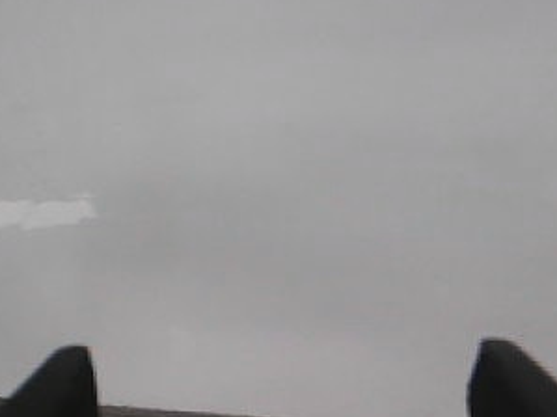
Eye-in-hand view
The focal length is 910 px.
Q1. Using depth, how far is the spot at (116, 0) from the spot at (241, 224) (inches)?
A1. 2.8 inches

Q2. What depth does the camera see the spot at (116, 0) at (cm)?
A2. 25.2 centimetres

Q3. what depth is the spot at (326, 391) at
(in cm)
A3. 24.8 centimetres

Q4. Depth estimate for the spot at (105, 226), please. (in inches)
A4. 10.4 inches

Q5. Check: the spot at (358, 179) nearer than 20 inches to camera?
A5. yes

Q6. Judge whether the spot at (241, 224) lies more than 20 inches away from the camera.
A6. no

